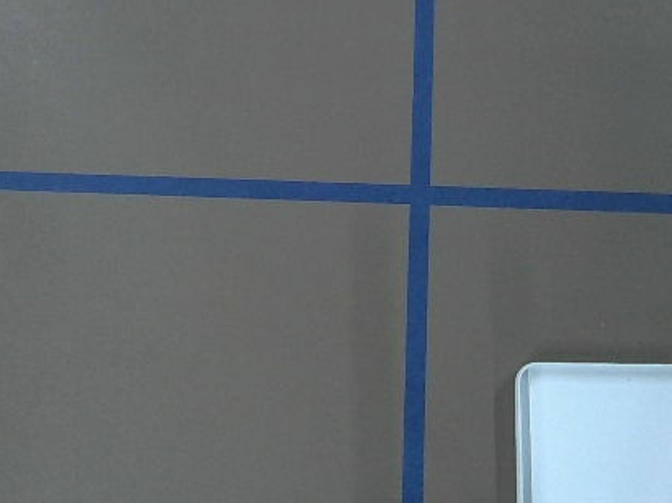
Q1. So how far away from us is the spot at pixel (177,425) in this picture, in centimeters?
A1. Close to 37.3 centimeters.

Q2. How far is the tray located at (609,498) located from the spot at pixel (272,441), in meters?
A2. It comes to 0.160 meters.

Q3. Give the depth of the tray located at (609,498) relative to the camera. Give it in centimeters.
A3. The tray located at (609,498) sits about 36.4 centimeters away.

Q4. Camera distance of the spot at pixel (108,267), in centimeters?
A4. About 38.3 centimeters from the camera.

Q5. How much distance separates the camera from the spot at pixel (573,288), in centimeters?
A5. Depth: 37.8 centimeters.

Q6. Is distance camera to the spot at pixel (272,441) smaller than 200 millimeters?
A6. No

